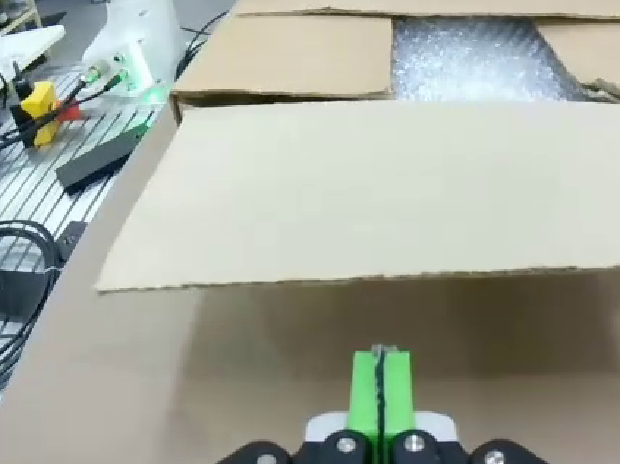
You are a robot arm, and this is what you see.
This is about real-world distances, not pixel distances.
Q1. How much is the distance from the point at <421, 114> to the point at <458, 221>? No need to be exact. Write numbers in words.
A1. eight centimetres

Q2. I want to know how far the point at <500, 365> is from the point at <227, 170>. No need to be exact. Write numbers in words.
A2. seventeen centimetres

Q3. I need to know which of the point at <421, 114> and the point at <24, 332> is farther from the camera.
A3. the point at <24, 332>

